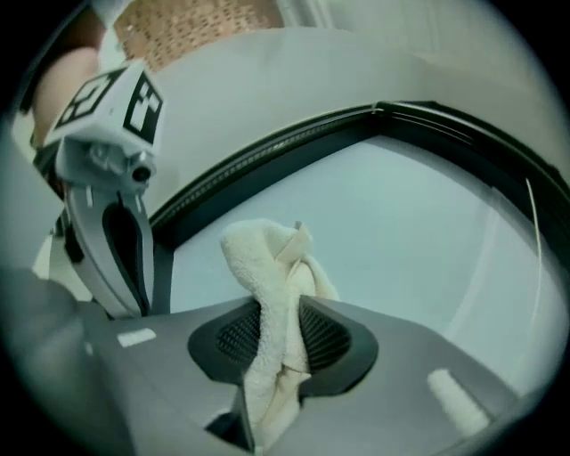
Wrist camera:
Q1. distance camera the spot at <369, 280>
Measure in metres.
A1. I'd estimate 0.137 m.

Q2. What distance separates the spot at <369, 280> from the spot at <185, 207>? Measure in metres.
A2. I get 0.374 m.

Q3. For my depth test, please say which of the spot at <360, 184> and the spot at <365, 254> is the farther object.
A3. I think the spot at <360, 184>.

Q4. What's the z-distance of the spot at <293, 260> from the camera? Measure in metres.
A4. Looks like 0.118 m.

